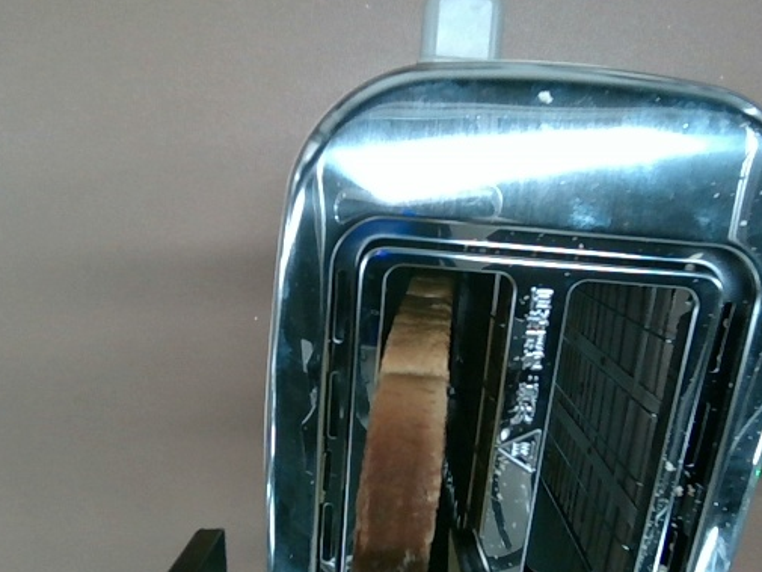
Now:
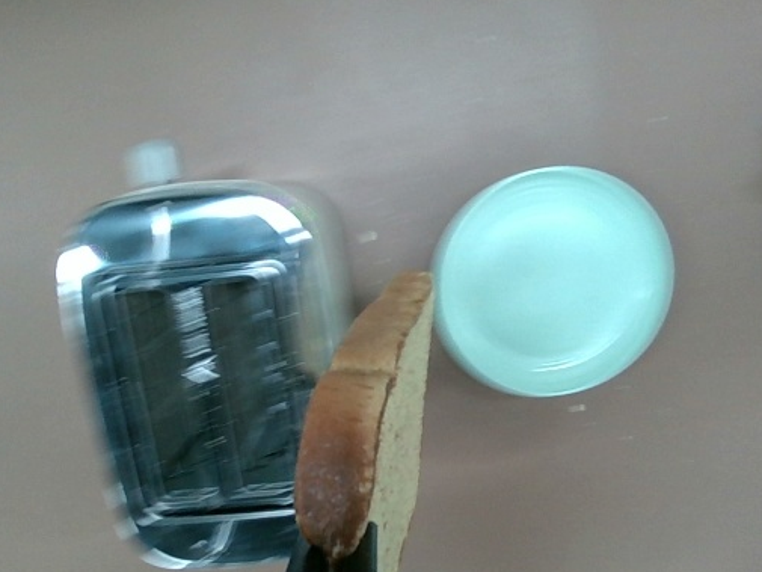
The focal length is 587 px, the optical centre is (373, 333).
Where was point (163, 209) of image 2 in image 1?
[533, 107]
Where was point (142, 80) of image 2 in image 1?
out of view
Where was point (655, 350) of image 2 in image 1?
out of view
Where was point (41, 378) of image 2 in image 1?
[90, 346]
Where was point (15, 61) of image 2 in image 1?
out of view
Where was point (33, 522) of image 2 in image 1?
[38, 545]
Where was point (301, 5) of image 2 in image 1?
out of view
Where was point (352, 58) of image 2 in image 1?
out of view
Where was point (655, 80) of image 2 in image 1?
out of view
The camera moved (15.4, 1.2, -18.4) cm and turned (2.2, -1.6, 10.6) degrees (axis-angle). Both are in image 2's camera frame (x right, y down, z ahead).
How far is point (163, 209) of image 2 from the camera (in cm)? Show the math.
Same point in image 1: (533, 107)
Lens distortion: small
Corrected for the turn = (533, 107) rotated by (-2.2, 1.6, -10.6) degrees = (506, 104)
Disparity in x = 506 − 163 = 343 px
Pixels from centre = 506 − 373 = 133 px
Depth = (focal length × move right − pixels from centre × move ahead) ÷ disparity = (587 × 15.4 − 133 × (-18.4)) ÷ 343 = (9039.8 − (-2447.2)) ÷ 343 = 11487 ÷ 343 = 33.5 cm
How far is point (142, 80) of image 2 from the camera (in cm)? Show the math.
Same point in image 1: out of view, so can't triangulate
Depth by eye ≈ 48.9 cm
